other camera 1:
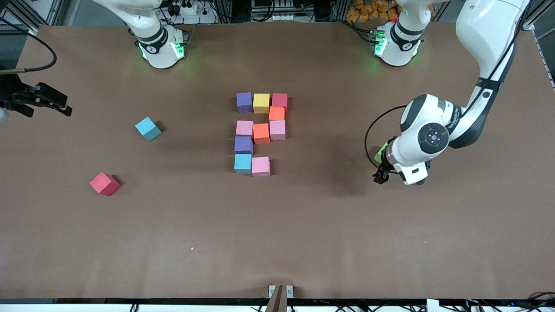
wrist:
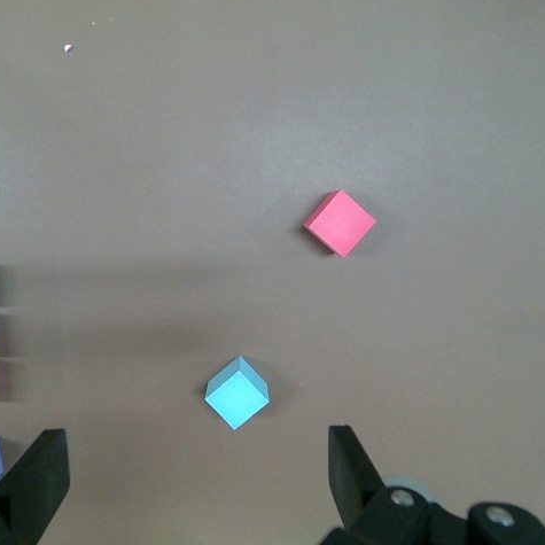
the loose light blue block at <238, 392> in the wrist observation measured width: 0.074 meters
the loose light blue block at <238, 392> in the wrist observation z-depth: 0.575 meters
